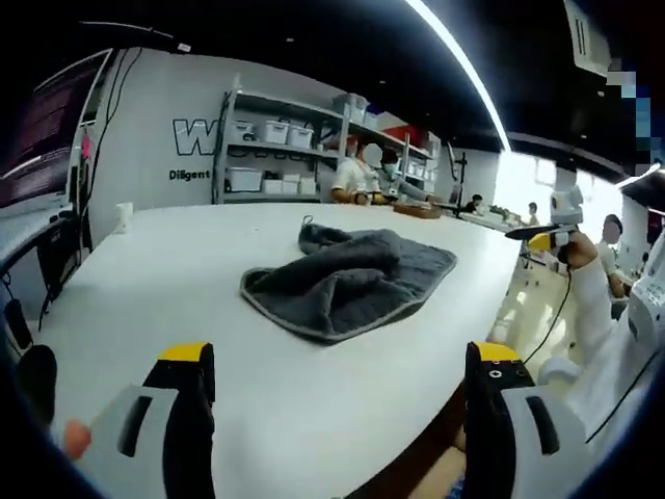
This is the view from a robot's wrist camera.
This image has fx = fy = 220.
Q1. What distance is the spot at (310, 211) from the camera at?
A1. It's roughly 105.1cm from the lens.

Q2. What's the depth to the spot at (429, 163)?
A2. 468.3cm or so.

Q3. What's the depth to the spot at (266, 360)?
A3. It's about 17.6cm away.

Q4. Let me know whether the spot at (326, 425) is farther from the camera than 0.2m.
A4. no

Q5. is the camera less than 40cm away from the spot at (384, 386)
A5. yes

